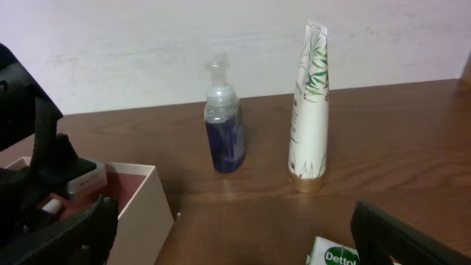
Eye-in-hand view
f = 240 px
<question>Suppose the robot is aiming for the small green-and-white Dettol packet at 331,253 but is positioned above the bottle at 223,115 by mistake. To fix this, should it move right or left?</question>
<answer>right</answer>
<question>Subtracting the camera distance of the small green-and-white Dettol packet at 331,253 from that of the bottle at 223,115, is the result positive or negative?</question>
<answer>positive</answer>
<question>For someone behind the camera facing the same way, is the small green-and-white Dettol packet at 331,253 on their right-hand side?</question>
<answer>yes</answer>
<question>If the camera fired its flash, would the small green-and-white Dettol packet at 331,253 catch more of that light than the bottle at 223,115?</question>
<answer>yes</answer>
